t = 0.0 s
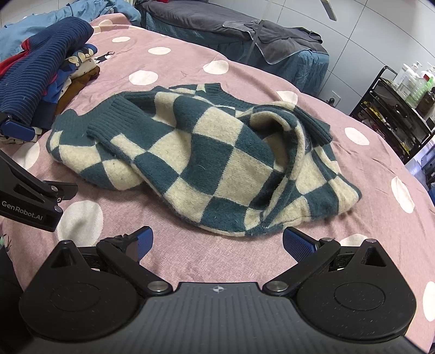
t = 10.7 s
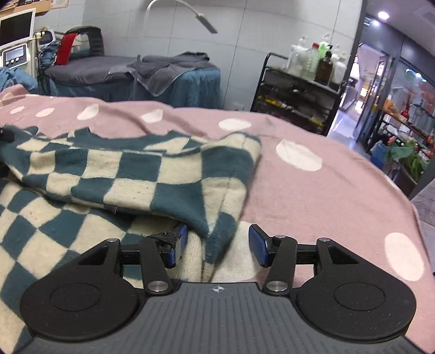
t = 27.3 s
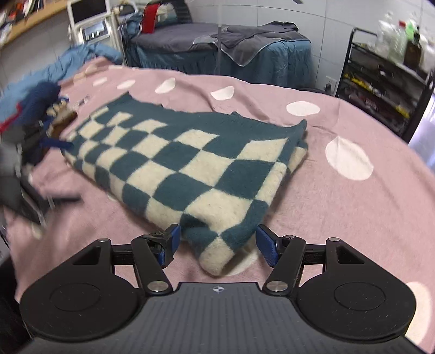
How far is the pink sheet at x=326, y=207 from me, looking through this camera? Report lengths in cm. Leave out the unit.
18.2
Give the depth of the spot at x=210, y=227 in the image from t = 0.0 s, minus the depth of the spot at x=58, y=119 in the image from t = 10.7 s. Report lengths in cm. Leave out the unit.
-20.1
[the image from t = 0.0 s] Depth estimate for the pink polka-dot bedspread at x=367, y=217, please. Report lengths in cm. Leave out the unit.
22.3
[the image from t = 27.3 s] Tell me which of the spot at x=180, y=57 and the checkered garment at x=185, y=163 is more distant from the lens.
spot at x=180, y=57
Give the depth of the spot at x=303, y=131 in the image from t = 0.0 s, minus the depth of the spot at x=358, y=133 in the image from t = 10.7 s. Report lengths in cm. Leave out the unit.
-332.9
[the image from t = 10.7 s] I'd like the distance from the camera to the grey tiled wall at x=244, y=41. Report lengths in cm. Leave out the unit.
110.6
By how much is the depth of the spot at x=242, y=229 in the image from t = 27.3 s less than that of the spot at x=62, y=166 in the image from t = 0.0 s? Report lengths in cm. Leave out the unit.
6.5
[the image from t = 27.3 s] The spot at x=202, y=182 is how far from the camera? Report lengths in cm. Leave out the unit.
20.9
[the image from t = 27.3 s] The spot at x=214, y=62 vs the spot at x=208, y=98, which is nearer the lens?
spot at x=208, y=98
